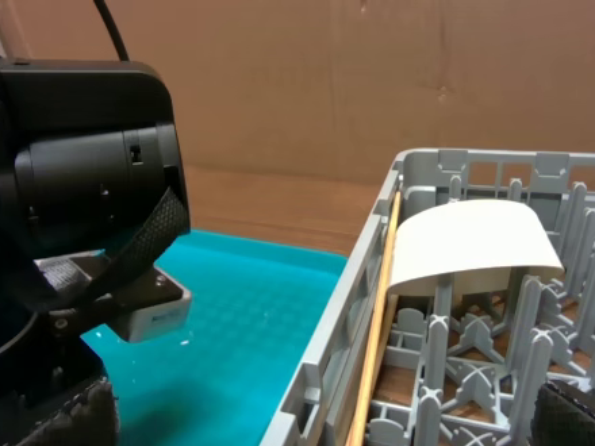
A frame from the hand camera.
Figure out the distance from the fingertips to the teal tray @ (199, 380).
A. 26.5 centimeters B. 13.3 centimeters
Answer: A.
tcp to the grey rack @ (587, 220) along the approach axis, how far
A. 8.9 centimeters B. 25.0 centimeters C. 14.9 centimeters
Answer: B.
You're trying to reach the grey rack. Move left or right?
A. right B. left
Answer: A.
